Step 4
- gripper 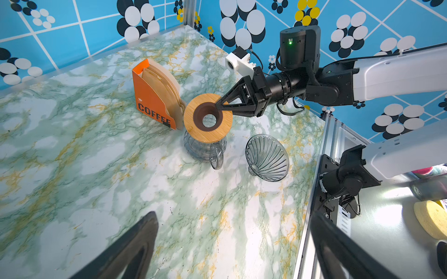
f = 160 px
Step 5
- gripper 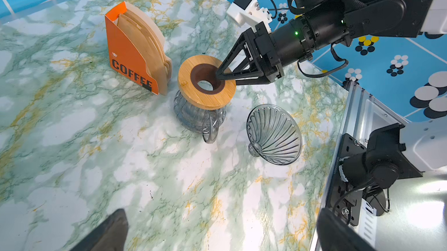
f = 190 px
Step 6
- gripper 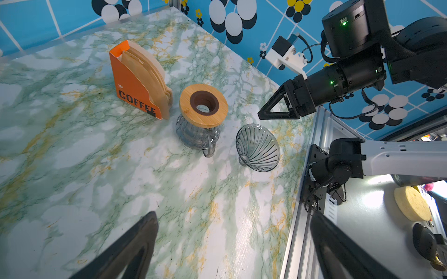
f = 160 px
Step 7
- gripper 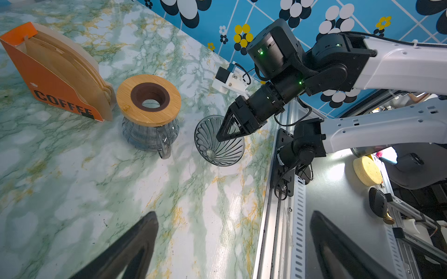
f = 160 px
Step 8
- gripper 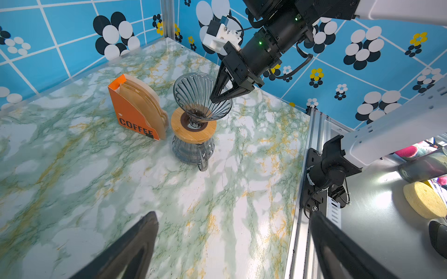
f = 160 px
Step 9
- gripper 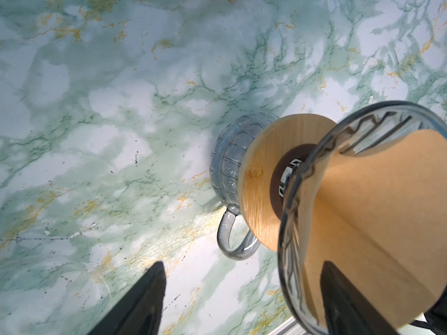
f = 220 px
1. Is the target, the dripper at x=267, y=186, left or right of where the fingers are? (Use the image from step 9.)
right
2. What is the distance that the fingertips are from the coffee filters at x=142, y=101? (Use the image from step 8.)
roughly 37.3 centimeters
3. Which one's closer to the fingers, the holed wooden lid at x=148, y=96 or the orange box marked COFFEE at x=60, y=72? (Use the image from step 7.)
the holed wooden lid
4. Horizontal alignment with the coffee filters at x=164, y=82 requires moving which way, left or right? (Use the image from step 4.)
left
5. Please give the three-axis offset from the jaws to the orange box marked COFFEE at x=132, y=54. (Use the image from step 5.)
left by 15.1 centimeters, up by 1.2 centimeters and forward by 28.4 centimeters
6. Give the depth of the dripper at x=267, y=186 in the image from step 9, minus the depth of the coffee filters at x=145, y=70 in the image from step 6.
-17.2 centimeters
